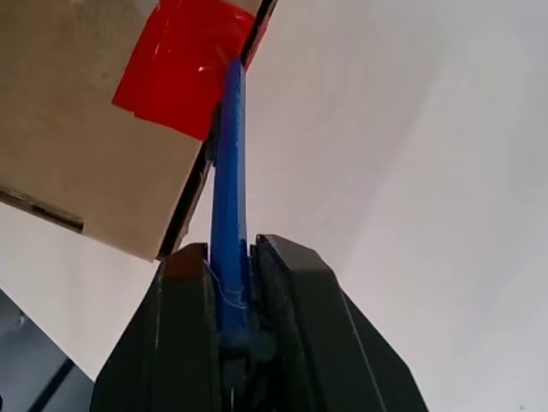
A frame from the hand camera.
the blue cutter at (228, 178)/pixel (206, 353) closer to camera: Pixel (206, 353)
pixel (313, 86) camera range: 22.6 centimeters
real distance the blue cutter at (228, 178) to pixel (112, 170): 5.2 centimeters
